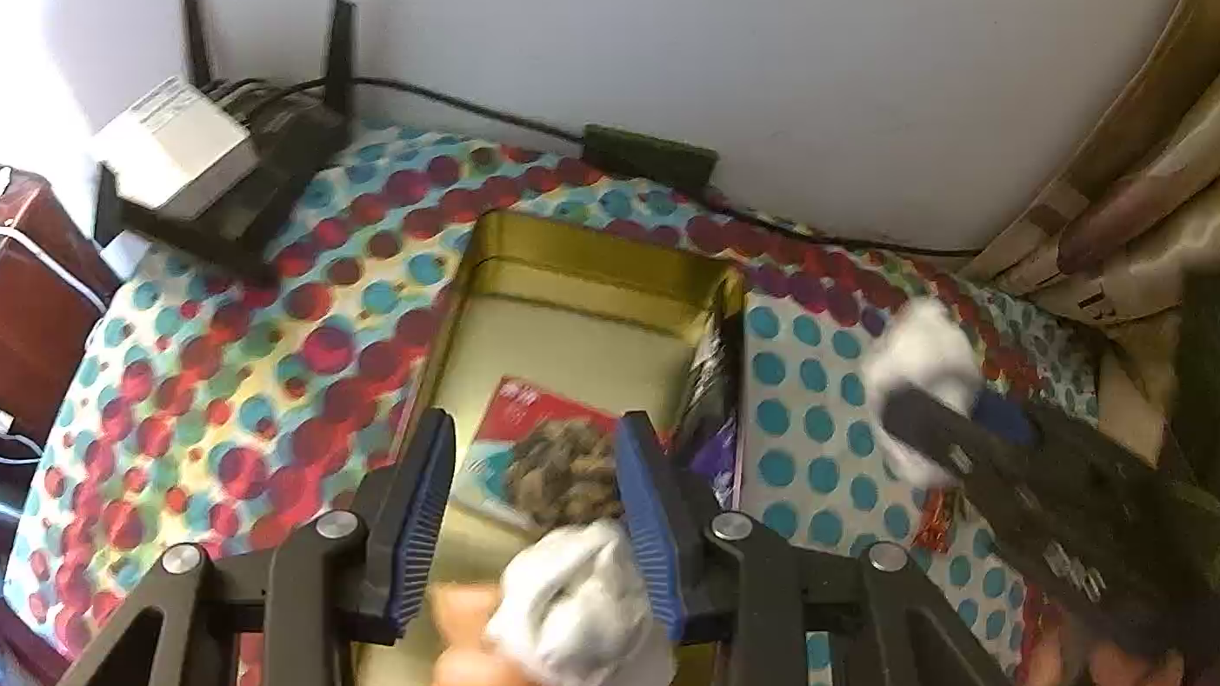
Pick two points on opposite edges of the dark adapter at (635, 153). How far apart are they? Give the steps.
Actual size ~ 10.2 cm
Edge pixels: (583, 137), (711, 177)
Apparent size = sqrt((711 - 583)**2 + (177 - 137)**2) = 134 px
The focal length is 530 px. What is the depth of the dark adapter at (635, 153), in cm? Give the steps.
Distance = focal length * actual size / apparent size = 530 * 10.2 / 134 = 40.3 cm
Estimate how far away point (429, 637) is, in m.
0.214
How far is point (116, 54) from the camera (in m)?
0.377
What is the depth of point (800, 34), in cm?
27.5
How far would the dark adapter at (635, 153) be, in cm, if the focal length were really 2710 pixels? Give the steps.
Distance = focal length * actual size / apparent size = 2710 * 10.2 / 134 = 206.3 cm
